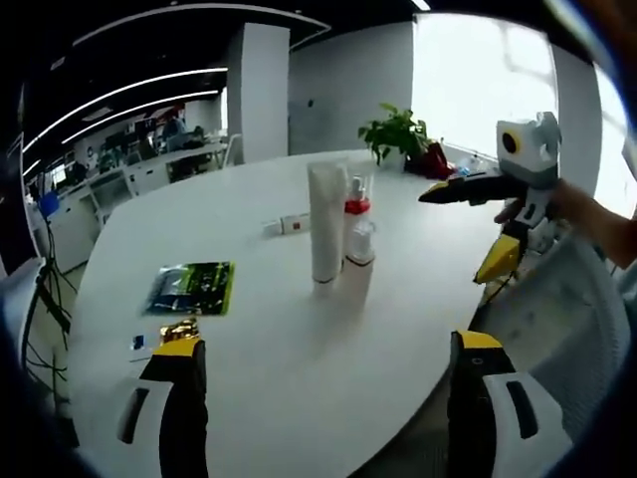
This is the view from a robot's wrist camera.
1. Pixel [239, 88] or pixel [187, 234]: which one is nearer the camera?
pixel [187, 234]
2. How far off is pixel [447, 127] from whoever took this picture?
1.82 metres
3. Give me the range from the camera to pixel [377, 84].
2.14 metres
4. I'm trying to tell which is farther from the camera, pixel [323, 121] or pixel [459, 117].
pixel [323, 121]
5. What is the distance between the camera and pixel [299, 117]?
3.29 metres
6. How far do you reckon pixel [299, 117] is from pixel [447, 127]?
2.51 metres
